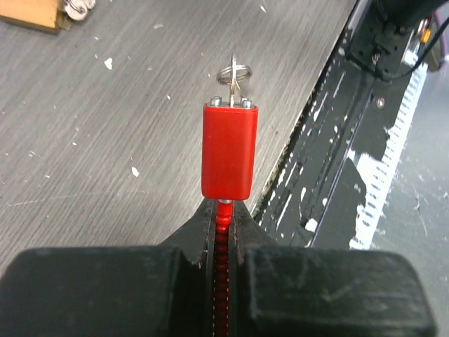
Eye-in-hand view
Input: Edge to edge, how wide is the red lock at (229,126)? Give it in m. Digits only.
Output: 0.017
Input: From the image, estimate how long the red lock at (229,126) really is. Give it in m. Digits only.
Output: 0.030
